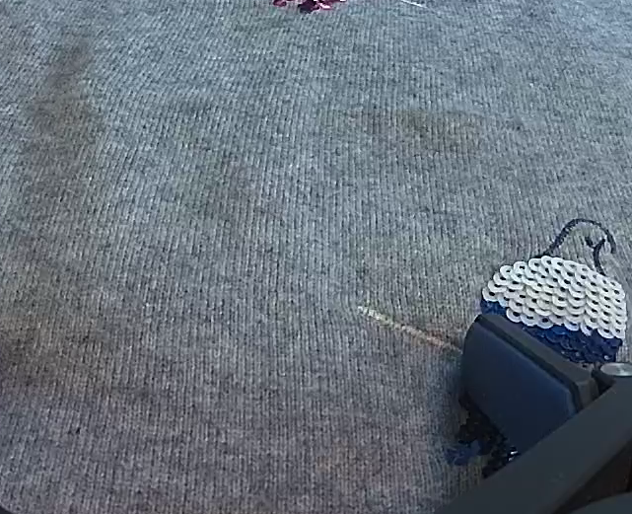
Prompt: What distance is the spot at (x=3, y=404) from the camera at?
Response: 0.130 meters.

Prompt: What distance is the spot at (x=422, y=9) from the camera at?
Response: 0.252 meters.

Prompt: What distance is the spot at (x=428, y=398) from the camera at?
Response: 0.143 meters.

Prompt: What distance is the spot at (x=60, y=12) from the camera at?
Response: 0.225 meters.

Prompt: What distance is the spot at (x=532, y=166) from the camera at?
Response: 0.192 meters.

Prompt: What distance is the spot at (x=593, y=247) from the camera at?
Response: 0.174 meters.

